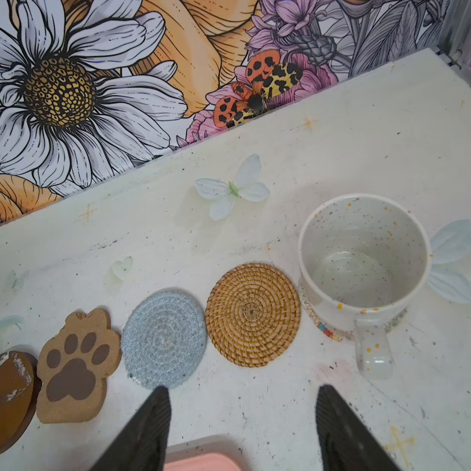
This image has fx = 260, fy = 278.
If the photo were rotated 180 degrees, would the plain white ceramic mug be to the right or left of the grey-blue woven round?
Left.
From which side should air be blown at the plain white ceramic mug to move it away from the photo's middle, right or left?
Left.
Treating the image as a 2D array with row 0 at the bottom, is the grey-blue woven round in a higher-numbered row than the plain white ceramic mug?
No.
